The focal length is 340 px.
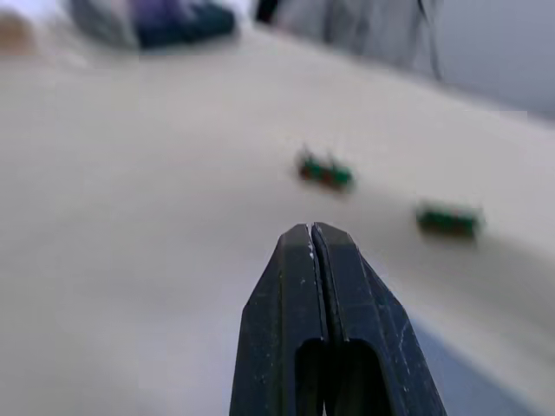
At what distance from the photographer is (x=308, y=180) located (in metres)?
0.287

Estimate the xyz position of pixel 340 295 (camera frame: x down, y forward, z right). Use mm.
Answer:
(17, 64, 12)

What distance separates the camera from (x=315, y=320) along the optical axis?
0.061m

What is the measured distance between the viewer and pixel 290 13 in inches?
30.66

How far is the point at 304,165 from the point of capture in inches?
11.75

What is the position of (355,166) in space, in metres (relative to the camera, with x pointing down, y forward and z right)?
(-0.037, 0.314, 0.072)

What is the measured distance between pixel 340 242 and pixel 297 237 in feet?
0.033

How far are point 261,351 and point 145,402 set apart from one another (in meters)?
0.105

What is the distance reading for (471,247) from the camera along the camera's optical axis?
0.816 feet

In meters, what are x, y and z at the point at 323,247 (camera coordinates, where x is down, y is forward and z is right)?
(0.009, 0.077, 0.010)

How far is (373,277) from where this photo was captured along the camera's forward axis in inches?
2.74

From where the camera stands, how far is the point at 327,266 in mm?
72

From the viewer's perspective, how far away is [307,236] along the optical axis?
81 mm

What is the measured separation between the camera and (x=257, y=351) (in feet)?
0.190

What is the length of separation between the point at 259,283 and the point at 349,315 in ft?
0.063

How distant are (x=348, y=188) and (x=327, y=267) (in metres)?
0.222

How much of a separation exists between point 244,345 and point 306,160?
257 mm
